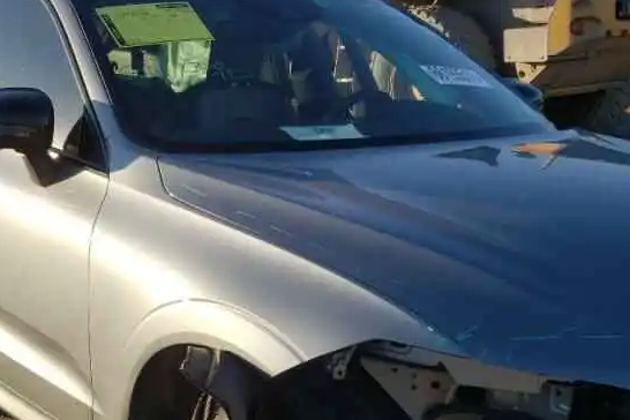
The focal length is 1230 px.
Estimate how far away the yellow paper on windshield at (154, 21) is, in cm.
382.2
